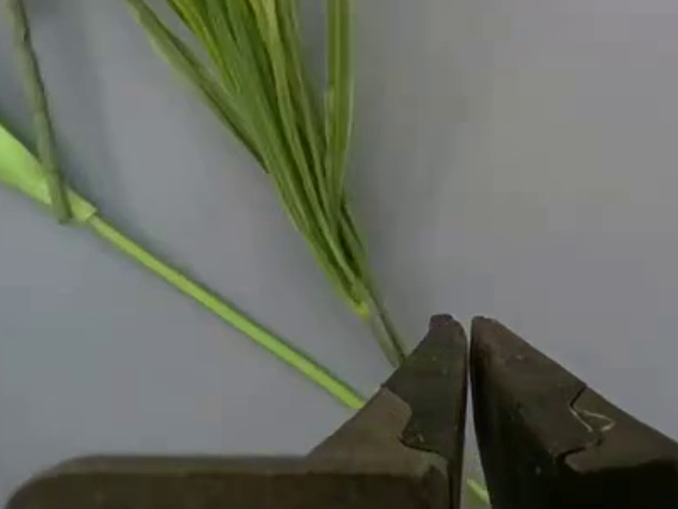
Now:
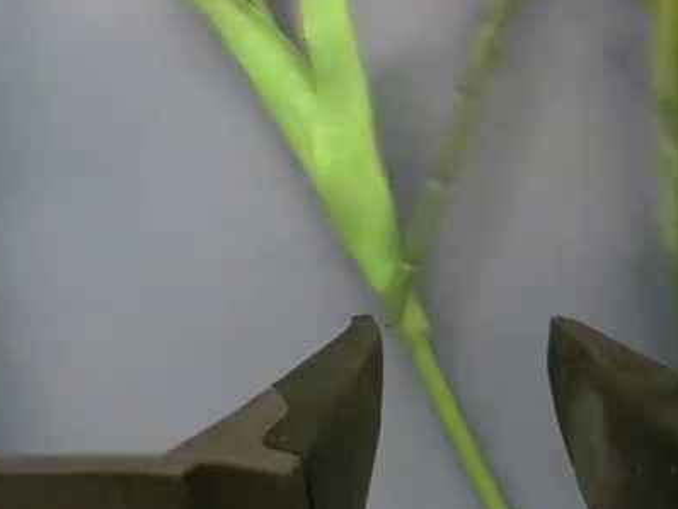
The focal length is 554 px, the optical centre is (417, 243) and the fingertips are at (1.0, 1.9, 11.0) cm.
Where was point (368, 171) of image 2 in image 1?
out of view
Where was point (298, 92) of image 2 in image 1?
out of view
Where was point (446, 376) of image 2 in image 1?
[133, 238]
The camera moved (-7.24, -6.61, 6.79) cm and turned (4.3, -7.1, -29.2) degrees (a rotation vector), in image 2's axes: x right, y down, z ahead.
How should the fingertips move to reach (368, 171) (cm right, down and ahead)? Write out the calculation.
In image 1: out of view, so can't triangulate
Depth ~ 13.9 cm
Right of the camera = (x - centre x) * depth / focal length = (368 - 417) * 13.9 / 554 = -1.2 cm
Down from the camera = (y - centre y) * depth / focal length = (171 - 243) * 13.9 / 554 = -1.8 cm
From the fingertips = (right, down, depth) - fingertips = (-1.2, -1.8, 13.9) - (1.0, 1.9, 11.0) = (-2.2, -3.7, 2.9) cm
Would closing now pinch that exact spot? no
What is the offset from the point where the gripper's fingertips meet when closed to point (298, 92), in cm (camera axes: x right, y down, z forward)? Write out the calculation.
In image 1: out of view, so can't triangulate
Depth ~ 14.1 cm
Right of the camera = (x - centre x) * depth / focal length = (298 - 417) * 14.1 / 554 = -3.0 cm
Down from the camera = (y - centre y) * depth / focal length = (92 - 243) * 14.1 / 554 = -3.8 cm
From the fingertips = (right, down, depth) - fingertips = (-3.0, -3.8, 14.1) - (1.0, 1.9, 11.0) = (-4.0, -5.7, 3.1) cm
Would closing now pinch that exact spot? no
